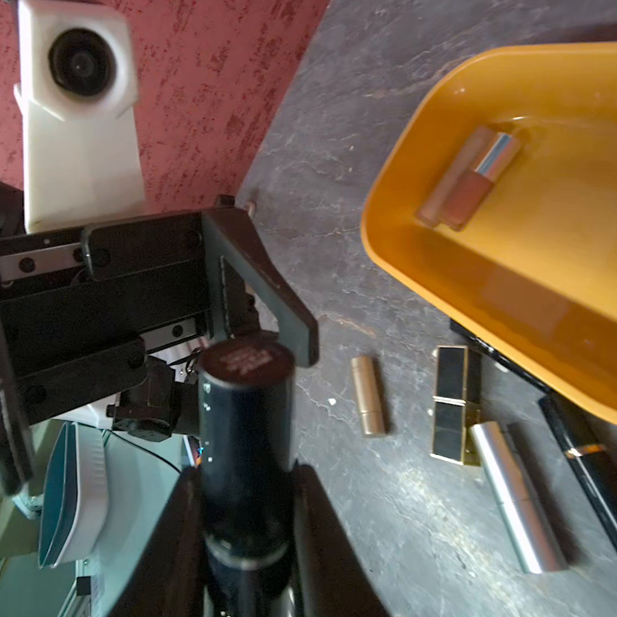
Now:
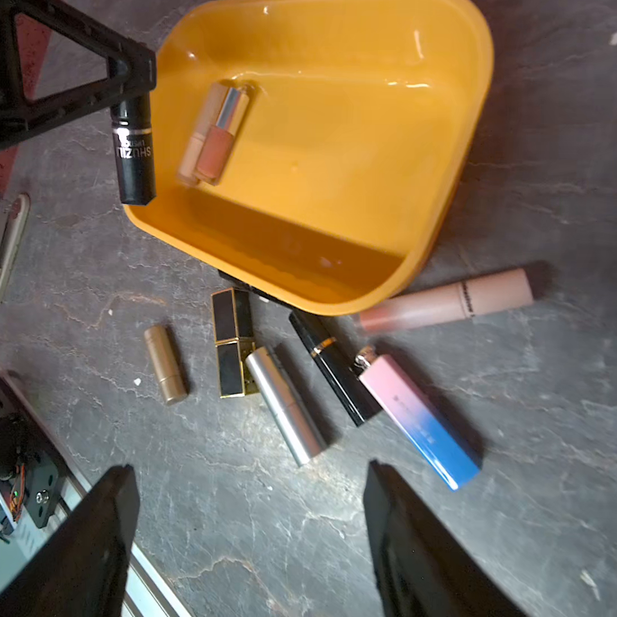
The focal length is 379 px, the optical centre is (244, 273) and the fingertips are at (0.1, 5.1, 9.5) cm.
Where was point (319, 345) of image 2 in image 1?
[580, 447]
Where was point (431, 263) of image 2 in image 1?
out of view
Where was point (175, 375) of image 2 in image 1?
[377, 412]
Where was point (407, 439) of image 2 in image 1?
out of view
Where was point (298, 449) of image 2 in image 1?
[527, 554]
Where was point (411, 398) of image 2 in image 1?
out of view
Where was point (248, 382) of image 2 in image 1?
[468, 452]
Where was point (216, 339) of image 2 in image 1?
[435, 393]
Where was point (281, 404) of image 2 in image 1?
[512, 493]
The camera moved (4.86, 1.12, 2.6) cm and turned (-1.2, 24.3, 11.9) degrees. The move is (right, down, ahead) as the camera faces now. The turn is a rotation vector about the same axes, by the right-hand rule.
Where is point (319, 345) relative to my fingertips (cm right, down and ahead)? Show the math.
Match in image 1: (580, 447)
Lens distortion: small
Without the rotation = (580, 447) rotated by (1.2, -24.3, -11.9) degrees = (381, 358)
Parallax in x = 381 - 319 = 62 px
Pixels from centre = 381 - 244 = 137 px
Depth = (focal length · move right - pixels from centre · move ahead) / parallax = (379 · 4.86 - 137 · 2.6) / 62 = (1841.94 - 356.2) / 62 = 1485.74 / 62 = 24.0 cm
Right of the camera ≈ 4.7 cm
Down from the camera ≈ 4.2 cm
From the fingertips = (right, down, depth) - fingertips = (4.7, 4.2, 24.0) - (0.1, 5.1, 9.5) = (4.6, -0.9, 14.5) cm
Between the fingers? no
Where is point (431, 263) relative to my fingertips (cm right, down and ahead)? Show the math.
Match in image 1: out of view, so can't triangulate
Depth ≈ 23.2 cm
Right of the camera = (x - centre x) · depth / focal length = (431 - 244) · 23.2 / 379 = 11.4 cm
Down from the camera = (y - centre y) · depth / focal length = (263 - 273) · 23.2 / 379 = -0.6 cm
From the fingertips = (right, down, depth) - fingertips = (11.4, -0.6, 23.2) - (0.1, 5.1, 9.5) = (11.3, -5.7, 13.7) cm
Between the fingers? no
